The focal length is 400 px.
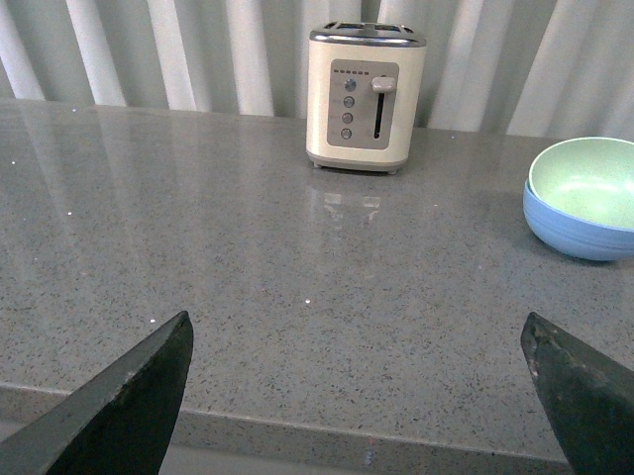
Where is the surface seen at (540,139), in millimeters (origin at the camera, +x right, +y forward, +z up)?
(442, 774, 206)

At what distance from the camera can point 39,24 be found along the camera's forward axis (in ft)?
2.587

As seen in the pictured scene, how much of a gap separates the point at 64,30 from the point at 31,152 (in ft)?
1.150

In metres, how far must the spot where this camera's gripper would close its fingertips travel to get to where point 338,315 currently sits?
0.222

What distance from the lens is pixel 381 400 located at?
0.254 meters

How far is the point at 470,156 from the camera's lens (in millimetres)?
664

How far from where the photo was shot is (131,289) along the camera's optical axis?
33.8cm

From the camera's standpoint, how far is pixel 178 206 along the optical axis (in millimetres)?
471

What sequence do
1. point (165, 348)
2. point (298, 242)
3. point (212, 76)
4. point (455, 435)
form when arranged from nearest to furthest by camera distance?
point (165, 348) → point (455, 435) → point (298, 242) → point (212, 76)

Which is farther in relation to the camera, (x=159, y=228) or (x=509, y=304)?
(x=159, y=228)

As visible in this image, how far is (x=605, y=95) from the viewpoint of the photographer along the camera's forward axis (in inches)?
28.50

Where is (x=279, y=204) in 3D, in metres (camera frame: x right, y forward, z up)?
(-0.045, 0.485, 0.048)

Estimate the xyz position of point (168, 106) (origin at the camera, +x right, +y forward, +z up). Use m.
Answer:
(-0.316, 0.842, 0.293)

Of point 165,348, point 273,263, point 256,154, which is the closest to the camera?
point 165,348

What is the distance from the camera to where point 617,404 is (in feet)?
0.236

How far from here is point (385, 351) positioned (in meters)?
0.288

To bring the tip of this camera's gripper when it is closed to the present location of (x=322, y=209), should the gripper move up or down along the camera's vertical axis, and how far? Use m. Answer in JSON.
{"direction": "up", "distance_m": 0.062}

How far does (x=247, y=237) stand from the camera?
415 millimetres

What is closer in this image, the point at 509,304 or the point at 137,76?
the point at 509,304

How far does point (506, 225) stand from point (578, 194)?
0.087 metres

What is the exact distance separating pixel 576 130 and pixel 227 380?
81.7 cm

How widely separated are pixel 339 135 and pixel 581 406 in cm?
48.5

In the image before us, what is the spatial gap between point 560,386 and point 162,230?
1.326 ft

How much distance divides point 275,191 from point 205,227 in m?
0.119

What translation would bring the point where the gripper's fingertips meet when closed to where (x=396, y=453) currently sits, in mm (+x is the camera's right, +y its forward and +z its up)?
(39, 134, -105)

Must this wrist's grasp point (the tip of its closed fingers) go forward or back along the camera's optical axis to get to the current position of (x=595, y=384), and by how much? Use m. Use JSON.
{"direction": "back", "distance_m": 0.025}

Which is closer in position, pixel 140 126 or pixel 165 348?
pixel 165 348
